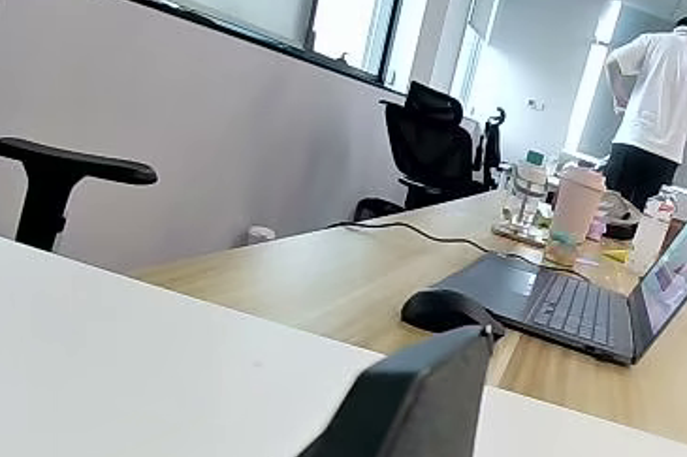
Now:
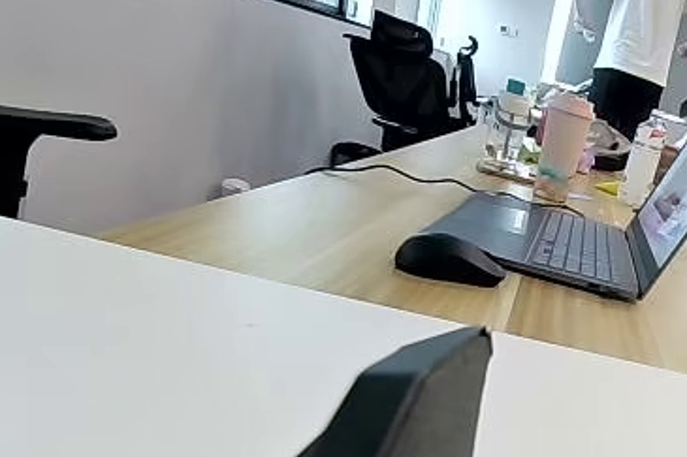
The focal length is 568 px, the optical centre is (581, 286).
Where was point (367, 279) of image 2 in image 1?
[373, 329]
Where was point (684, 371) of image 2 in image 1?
[673, 438]
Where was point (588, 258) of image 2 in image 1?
[587, 321]
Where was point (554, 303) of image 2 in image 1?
[549, 363]
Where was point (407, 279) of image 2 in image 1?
[410, 331]
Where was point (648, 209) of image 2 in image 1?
[650, 278]
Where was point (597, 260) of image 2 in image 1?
[596, 324]
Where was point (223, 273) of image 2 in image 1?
[240, 315]
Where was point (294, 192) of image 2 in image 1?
[315, 244]
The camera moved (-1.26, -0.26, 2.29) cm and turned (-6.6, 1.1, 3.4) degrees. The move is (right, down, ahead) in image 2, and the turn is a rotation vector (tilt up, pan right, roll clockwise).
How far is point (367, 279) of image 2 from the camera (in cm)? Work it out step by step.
In image 1: (373, 329)
Lens distortion: small
Corrected for the turn = (373, 329) rotated by (6.6, -1.1, -3.4) degrees = (362, 276)
Disparity in x = 362 − 367 = -5 px, too small to triangulate
Depth by eye ≈ 43.1 cm
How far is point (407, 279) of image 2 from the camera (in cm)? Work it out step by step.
In image 1: (410, 331)
Lens distortion: small
Corrected for the turn = (410, 331) rotated by (6.6, -1.1, -3.4) degrees = (400, 276)
Disparity in x = 400 − 407 = -7 px, too small to triangulate
Depth by eye ≈ 45.3 cm
